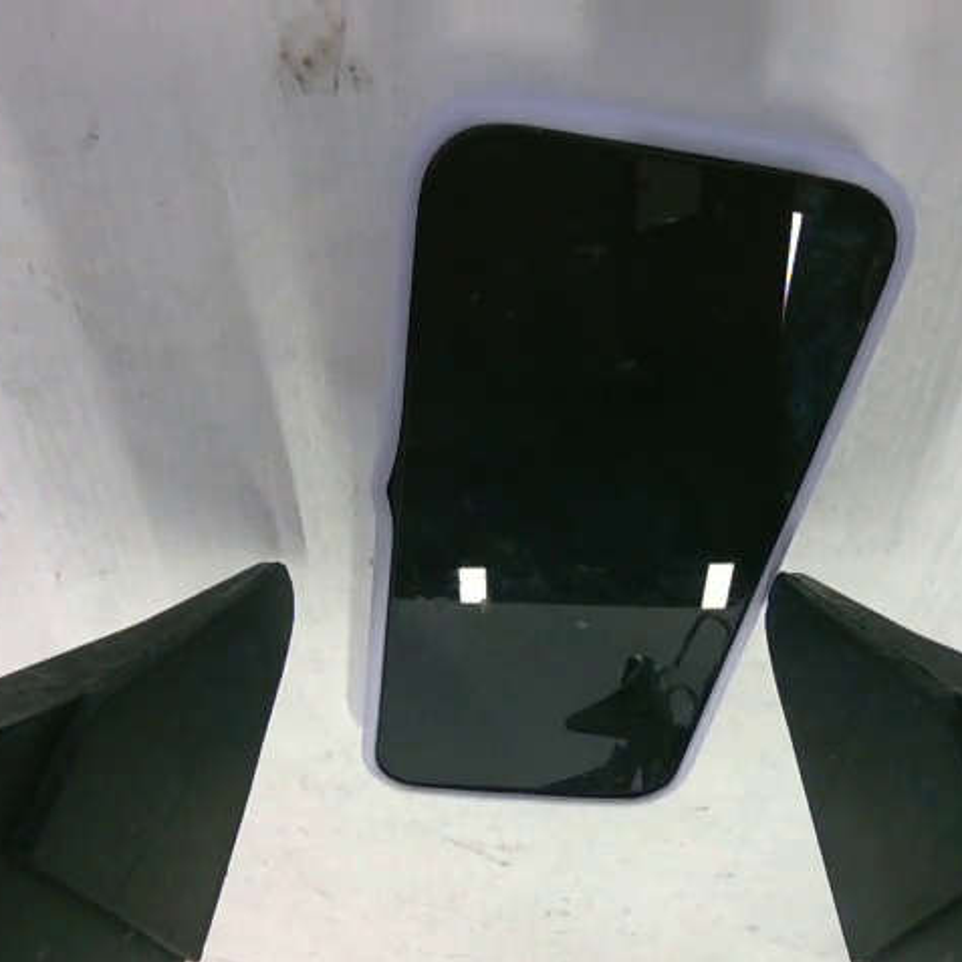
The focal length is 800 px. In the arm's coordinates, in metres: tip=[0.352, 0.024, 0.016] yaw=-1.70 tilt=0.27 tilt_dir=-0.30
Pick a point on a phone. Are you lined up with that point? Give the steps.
Phone: at (646, 303)
Where the gripper would land: (530, 581)
Gap right in the picture ≈ 0.017 m
Gap up in the picture ≈ 0.056 m
Picture right, in the arm's axes = (cos(yaw), sin(yaw)) = (cos(-1.70), sin(-1.70)) = (-0.129, -0.992)
Picture up, in the arm's axes = (-sin(yaw), cos(yaw)) = (0.992, -0.129)
Move = gap right × picture right + gap up × picture up = 0.017 × (-0.129, -0.992) + 0.056 × (0.992, -0.129) = (0.053, -0.024) m
Goal = tip + move = (0.352, 0.024) + (0.053, -0.024) = (0.405, 0.000) m
Length of the move = √(0.053² + (-0.024)²) = 0.058 m
Lined up (within 0.02 m)? 0.058 ≥ 0.02, so no
